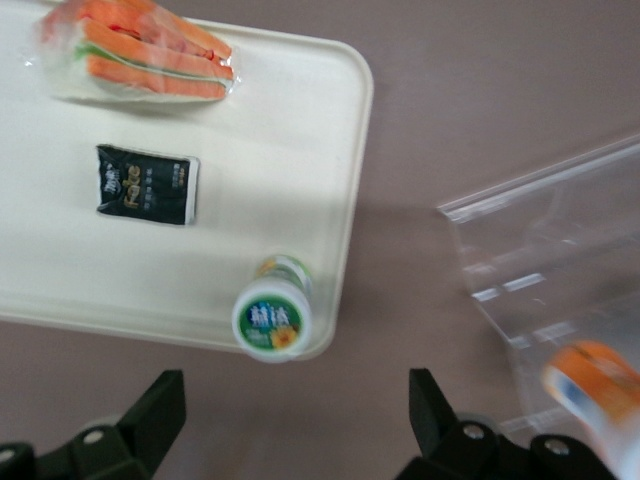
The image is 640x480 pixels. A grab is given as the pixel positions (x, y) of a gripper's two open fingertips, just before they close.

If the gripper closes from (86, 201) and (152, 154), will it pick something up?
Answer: No

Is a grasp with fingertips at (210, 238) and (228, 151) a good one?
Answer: No

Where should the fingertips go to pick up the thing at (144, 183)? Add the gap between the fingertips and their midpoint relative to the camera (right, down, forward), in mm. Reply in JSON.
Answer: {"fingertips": [[149, 227], [156, 138]], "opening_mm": 75, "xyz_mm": [-142, -47, 318]}

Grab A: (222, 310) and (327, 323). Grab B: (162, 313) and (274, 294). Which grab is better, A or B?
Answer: A

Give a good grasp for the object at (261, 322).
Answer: [[226, 294], [325, 320]]

